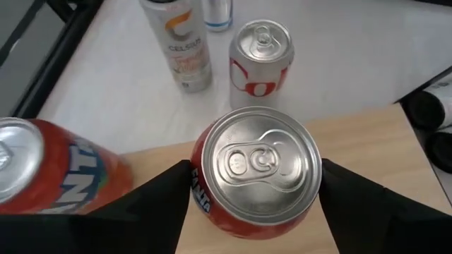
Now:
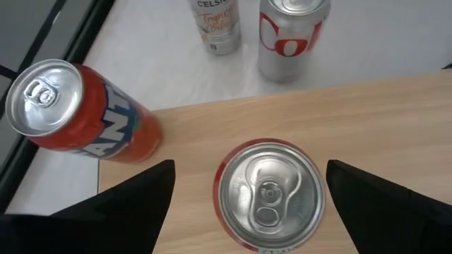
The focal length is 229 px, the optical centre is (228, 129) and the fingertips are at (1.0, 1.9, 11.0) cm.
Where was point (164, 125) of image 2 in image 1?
[135, 169]
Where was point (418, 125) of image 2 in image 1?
[378, 158]
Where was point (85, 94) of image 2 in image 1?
[46, 156]
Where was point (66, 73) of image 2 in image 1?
[23, 132]
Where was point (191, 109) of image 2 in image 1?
[161, 151]
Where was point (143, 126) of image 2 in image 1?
[110, 179]
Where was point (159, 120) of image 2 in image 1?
[129, 164]
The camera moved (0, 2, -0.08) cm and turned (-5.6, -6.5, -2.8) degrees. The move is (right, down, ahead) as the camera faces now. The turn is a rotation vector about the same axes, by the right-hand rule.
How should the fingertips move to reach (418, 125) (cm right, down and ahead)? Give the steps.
Match in image 1: (378, 158)
Lens distortion: small
Without the rotation = (378, 158) rotated by (5.6, 6.5, 2.8) degrees = (415, 145)
Disparity in y = 145 - 125 = 20 px
Pixels from centre = 145 - 129 = 16 px
Depth = (focal length * move down - pixels from centre * move ahead) / disparity = (229 * 2 - 16 * (-0.08)) / 20 = (458 - (-1.28)) / 20 = 459.28 / 20 = 23.0 cm
Right of the camera ~ 19.4 cm
Down from the camera ~ -0.4 cm
Offset = (right, down, depth) - fingertips = (19.4, -0.4, 23.0) - (1.0, 1.9, 11.0) = (18.4, -2.3, 12.0) cm
Between the fingers? no
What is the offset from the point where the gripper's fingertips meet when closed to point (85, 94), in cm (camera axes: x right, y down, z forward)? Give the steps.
Match in image 1: (46, 156)
Lens distortion: small
Without the rotation = (46, 156) rotated by (5.6, 6.5, 2.8) degrees = (85, 125)
Disparity in y = 125 - 94 = 31 px
Pixels from centre = 125 - 129 = -4 px
Depth = (focal length * move down - pixels from centre * move ahead) / disparity = (229 * 2 - (-4) * (-0.08)) / 31 = (458 - 0.32) / 31 = 457.68 / 31 = 14.8 cm
Right of the camera = (x - centre x) * depth / focal length = (85 - 228) * 14.8 / 229 = -9.2 cm
Down from the camera = (y - centre y) * depth / focal length = (94 - 129) * 14.8 / 229 = -2.3 cm
Offset = (right, down, depth) - fingertips = (-9.2, -2.3, 14.8) - (1.0, 1.9, 11.0) = (-10.2, -4.2, 3.8) cm
Between the fingers? no
